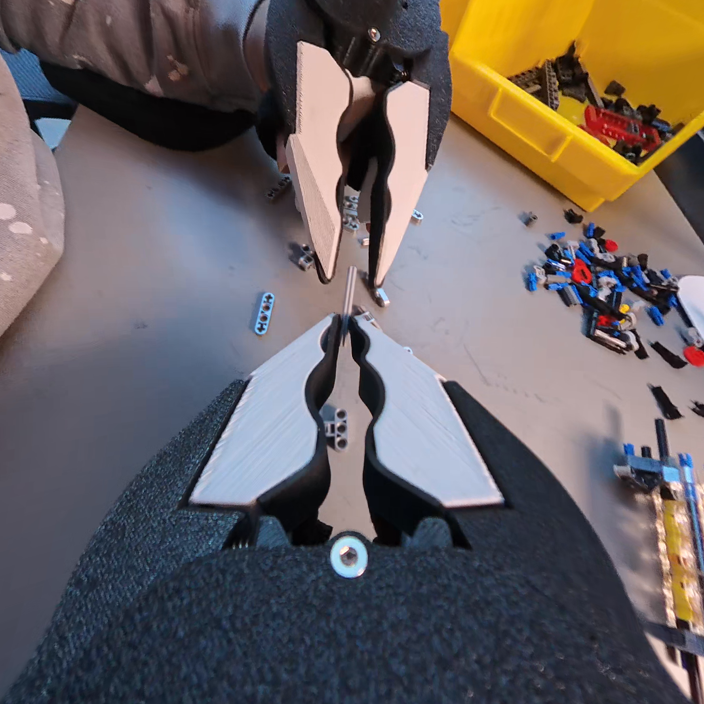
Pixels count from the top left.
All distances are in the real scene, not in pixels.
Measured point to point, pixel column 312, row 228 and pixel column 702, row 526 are 0.237 meters apart.
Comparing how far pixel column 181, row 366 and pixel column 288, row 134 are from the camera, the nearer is pixel column 288, row 134.
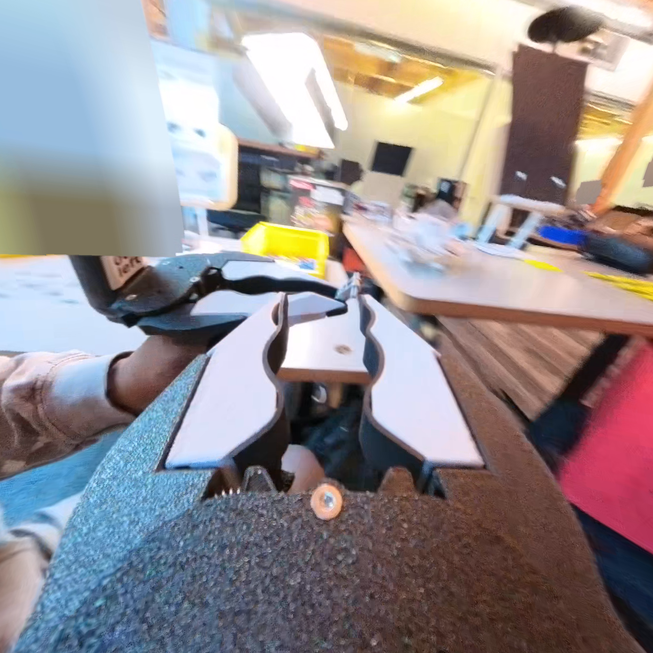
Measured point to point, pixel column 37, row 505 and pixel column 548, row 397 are 2.300 meters apart.
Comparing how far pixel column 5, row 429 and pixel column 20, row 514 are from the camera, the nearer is pixel column 5, row 429.
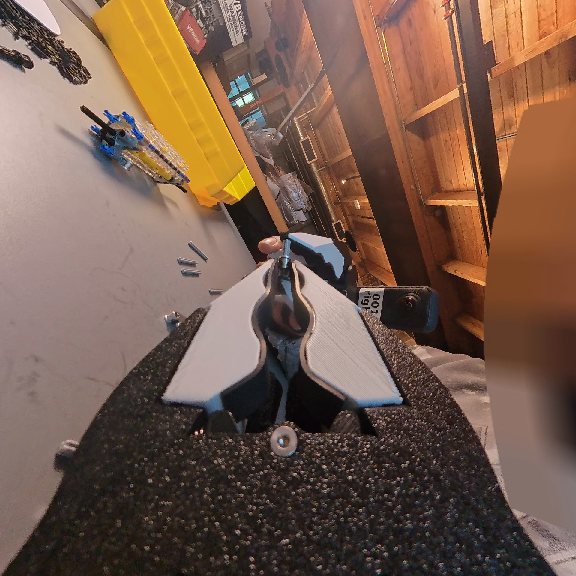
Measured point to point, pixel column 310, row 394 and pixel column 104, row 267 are 0.146 meters apart.
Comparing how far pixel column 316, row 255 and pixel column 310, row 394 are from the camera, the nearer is pixel column 310, row 394.
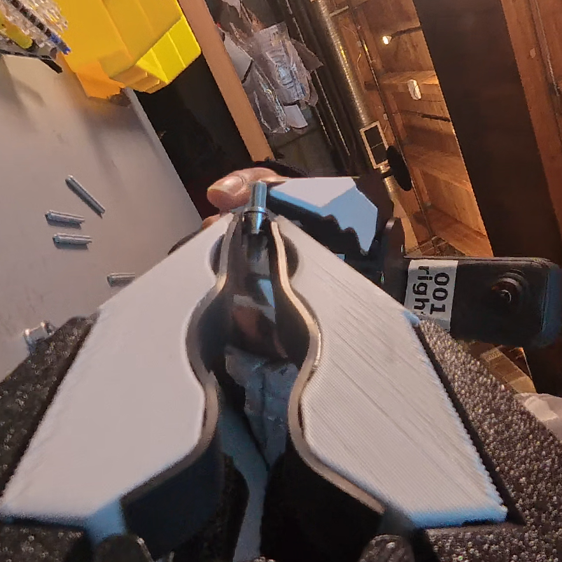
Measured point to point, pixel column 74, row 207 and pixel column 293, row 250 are 0.217 meters apart.
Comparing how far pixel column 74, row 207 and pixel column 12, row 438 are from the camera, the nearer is pixel column 12, row 438.
